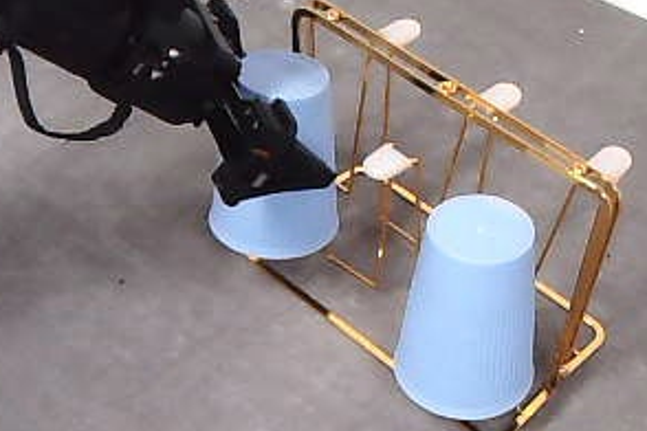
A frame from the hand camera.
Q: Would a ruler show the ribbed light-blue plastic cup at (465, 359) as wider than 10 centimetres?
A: nope
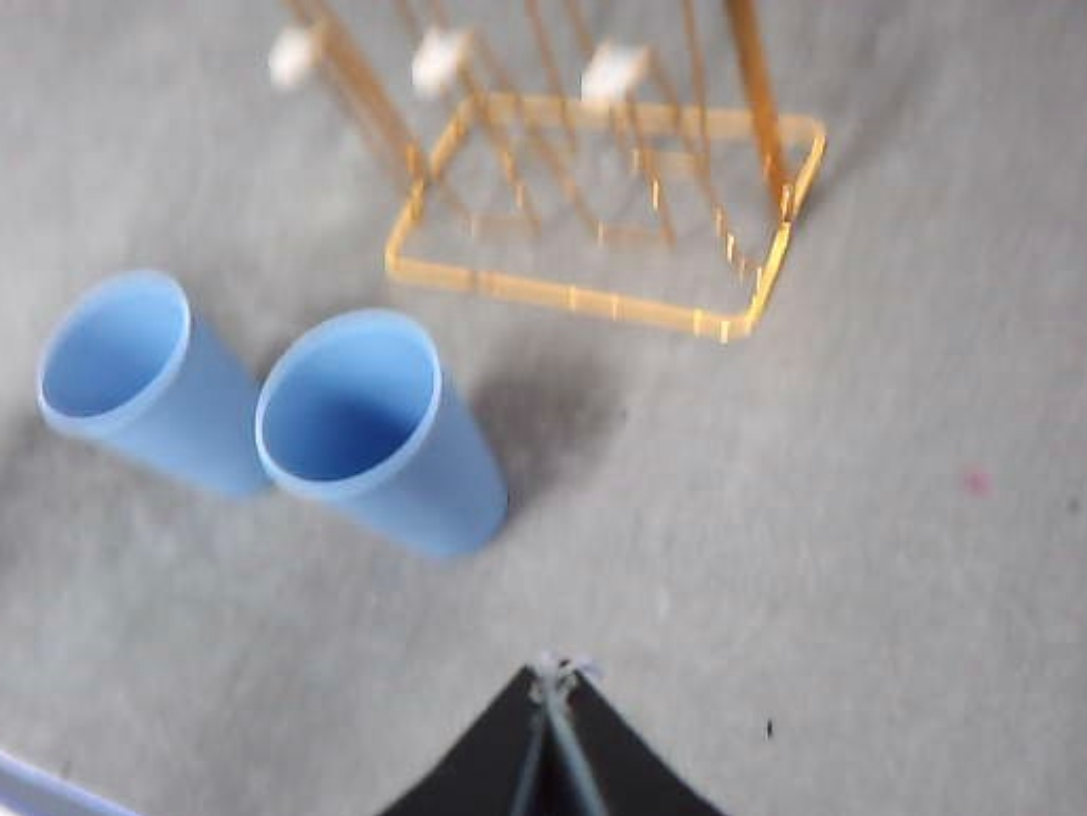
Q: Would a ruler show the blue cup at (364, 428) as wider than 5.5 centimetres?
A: yep
